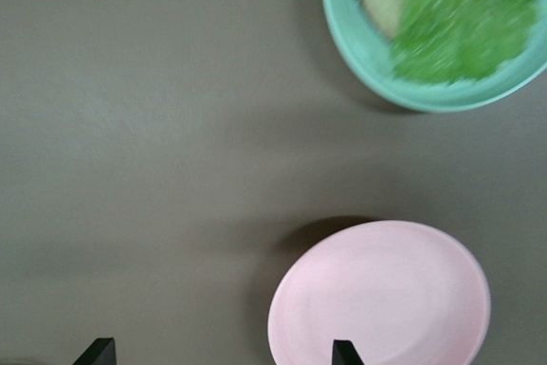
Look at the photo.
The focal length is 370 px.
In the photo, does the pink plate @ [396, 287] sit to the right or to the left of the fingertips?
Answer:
right
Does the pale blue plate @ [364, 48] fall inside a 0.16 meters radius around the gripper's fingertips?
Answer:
no
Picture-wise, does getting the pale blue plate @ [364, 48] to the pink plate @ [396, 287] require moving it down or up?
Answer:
down
